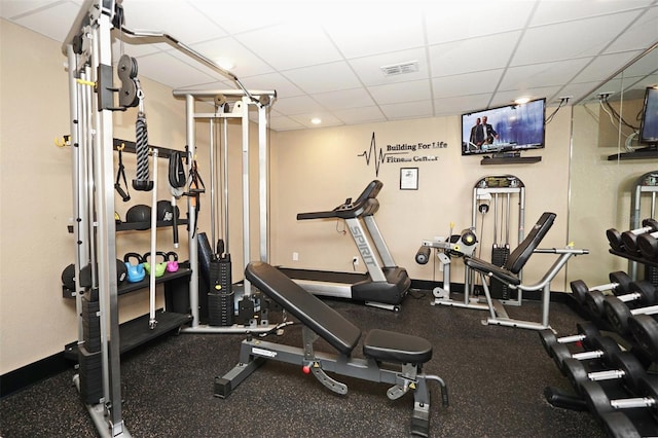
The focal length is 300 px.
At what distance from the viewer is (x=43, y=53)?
2.10 meters

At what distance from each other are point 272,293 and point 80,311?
3.93 feet

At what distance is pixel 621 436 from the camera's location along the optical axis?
121cm

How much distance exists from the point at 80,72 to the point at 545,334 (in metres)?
3.30

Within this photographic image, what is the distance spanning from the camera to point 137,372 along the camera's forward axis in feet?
7.21

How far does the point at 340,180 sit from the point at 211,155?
6.80 feet

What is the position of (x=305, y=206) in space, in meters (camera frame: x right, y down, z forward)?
(-0.37, -0.21, 4.94)

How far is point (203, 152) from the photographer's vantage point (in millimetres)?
3576

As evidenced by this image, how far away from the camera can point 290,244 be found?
505 cm

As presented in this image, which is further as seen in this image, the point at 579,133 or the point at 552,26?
the point at 579,133

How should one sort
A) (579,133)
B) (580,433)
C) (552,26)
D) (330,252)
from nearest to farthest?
(580,433), (552,26), (579,133), (330,252)

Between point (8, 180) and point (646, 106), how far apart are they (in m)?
4.80

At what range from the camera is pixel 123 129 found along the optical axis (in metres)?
2.65

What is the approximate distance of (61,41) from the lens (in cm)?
218

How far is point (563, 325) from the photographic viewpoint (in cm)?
308

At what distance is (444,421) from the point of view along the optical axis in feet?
5.68

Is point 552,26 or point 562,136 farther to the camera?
point 562,136

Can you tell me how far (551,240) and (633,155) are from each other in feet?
4.25

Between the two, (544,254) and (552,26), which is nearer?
(552,26)

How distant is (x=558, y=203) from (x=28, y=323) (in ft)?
16.9

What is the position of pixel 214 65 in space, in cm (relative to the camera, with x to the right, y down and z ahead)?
(-87, -117, 232)

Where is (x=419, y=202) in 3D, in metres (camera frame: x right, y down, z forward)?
(1.28, -0.24, 4.28)

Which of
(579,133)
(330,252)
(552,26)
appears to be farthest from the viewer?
(330,252)
